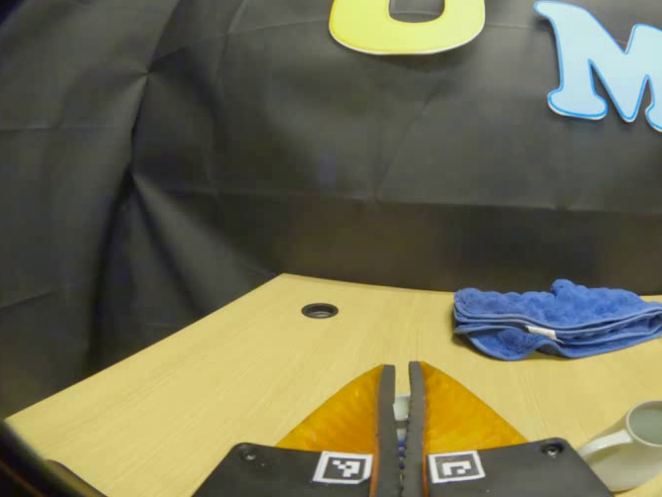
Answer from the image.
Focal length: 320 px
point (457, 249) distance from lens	21 inches.
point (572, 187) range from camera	17 inches.
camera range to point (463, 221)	20 inches.
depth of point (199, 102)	23 inches.
